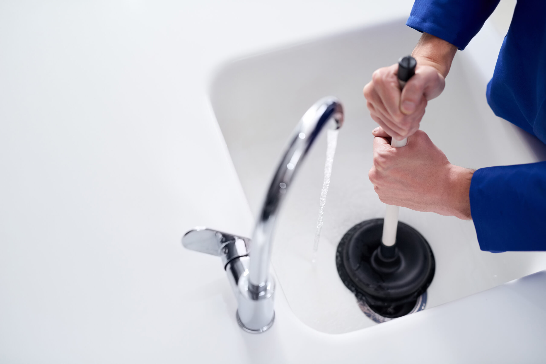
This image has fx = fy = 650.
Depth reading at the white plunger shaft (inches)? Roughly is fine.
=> 35 inches
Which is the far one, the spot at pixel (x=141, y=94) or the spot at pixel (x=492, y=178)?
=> the spot at pixel (x=141, y=94)
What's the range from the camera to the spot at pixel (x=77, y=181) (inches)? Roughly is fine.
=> 33 inches
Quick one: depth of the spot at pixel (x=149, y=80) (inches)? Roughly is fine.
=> 37 inches
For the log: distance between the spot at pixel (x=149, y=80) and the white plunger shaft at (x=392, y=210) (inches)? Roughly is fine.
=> 16 inches
